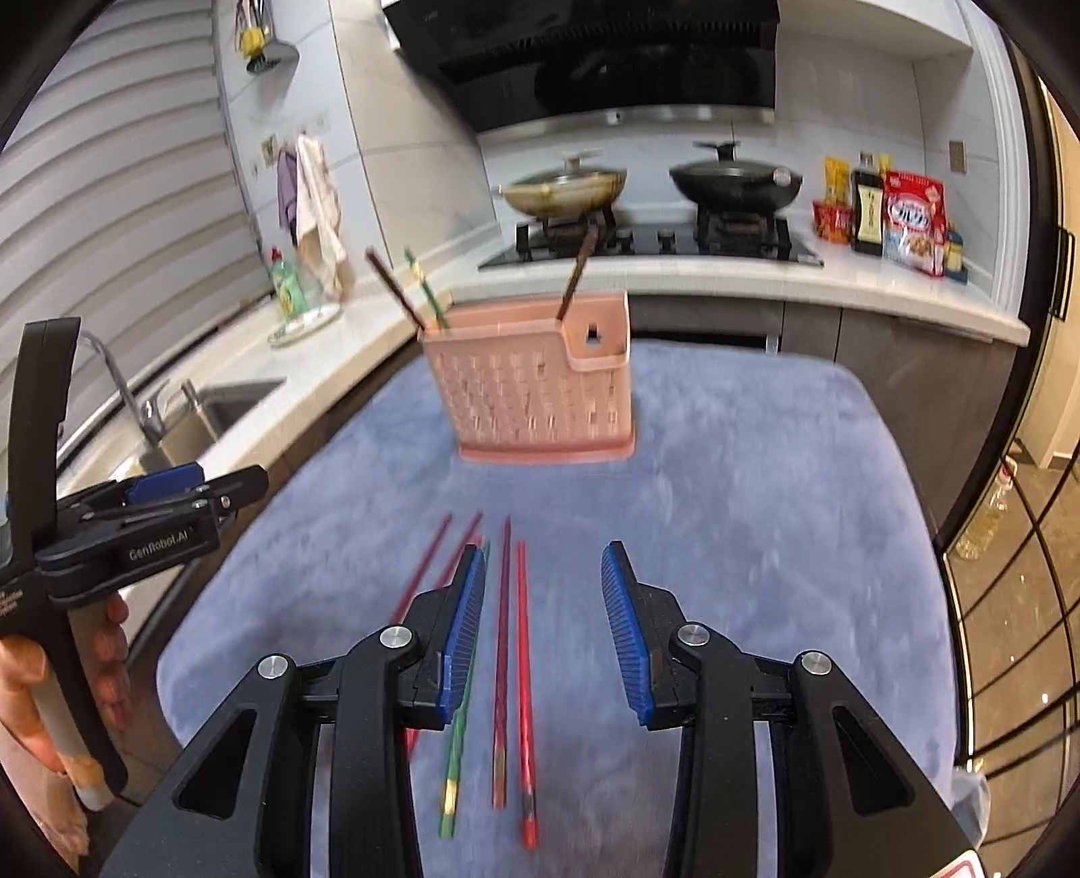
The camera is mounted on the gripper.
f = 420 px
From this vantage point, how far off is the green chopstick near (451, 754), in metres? 0.210 m, roughly.
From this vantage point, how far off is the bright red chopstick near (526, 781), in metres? 0.195 m, roughly.
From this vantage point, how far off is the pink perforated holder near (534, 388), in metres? 0.368 m, roughly.
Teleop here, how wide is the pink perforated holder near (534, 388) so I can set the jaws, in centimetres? Something like 17.7 cm.
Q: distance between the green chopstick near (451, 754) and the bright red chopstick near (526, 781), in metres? My estimate is 0.051 m.
